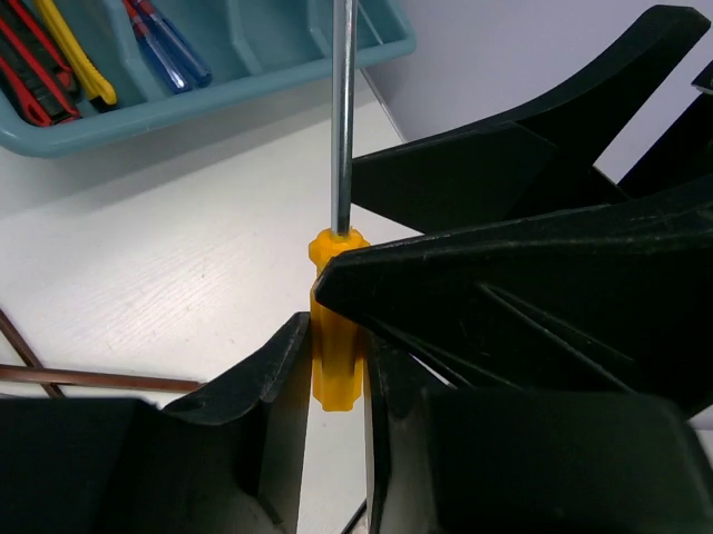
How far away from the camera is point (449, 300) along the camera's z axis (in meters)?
0.095

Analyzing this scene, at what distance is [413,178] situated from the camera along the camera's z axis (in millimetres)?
152

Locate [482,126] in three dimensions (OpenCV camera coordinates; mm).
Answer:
(44, -50, 145)

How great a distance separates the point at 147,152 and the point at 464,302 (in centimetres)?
40.6

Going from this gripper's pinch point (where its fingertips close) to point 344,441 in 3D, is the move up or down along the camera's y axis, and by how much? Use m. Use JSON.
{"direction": "down", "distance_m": 0.161}

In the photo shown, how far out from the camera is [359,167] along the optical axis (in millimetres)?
150

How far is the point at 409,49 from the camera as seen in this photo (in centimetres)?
58.0

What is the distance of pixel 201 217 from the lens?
43.0 cm

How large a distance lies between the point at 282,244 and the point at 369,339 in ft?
1.226

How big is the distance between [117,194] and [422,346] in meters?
0.373

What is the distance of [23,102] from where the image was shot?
0.333 m

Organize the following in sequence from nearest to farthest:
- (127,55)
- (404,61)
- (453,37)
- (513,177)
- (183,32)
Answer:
(513,177) → (127,55) → (183,32) → (453,37) → (404,61)

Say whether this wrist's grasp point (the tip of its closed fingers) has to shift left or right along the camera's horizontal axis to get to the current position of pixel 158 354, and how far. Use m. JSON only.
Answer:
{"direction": "left", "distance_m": 0.161}

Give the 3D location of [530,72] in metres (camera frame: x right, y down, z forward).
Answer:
(0.235, -0.265, 0.567)

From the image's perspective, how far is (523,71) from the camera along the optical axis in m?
0.572

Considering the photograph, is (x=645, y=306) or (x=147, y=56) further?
(x=147, y=56)

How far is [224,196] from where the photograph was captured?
45.2cm

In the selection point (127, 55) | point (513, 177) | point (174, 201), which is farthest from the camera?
point (174, 201)

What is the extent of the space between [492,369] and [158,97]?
386 millimetres

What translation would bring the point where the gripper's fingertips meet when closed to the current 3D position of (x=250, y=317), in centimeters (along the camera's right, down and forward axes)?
(-9.6, 2.6, 28.4)

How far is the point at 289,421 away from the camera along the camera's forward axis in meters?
0.089

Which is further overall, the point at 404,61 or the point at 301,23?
the point at 404,61

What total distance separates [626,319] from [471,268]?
1.40 inches

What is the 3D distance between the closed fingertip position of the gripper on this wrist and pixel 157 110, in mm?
271

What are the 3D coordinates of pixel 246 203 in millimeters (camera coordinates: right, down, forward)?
(-113, -76, 466)

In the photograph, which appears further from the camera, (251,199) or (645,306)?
(251,199)

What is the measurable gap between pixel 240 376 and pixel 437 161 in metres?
0.098
